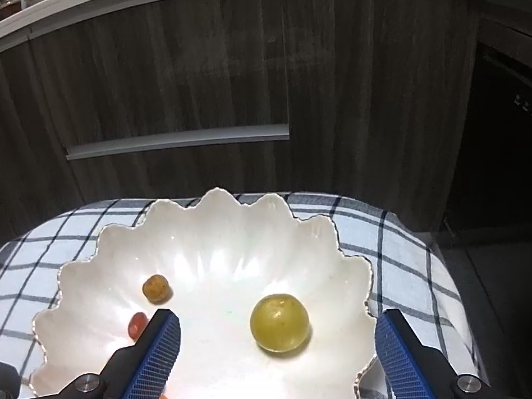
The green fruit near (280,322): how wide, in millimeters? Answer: 46 mm
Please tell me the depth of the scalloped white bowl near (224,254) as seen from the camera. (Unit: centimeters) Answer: 35.1 cm
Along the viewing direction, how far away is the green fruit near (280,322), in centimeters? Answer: 25.5 cm
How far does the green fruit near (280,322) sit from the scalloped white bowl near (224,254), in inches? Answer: 4.7 in
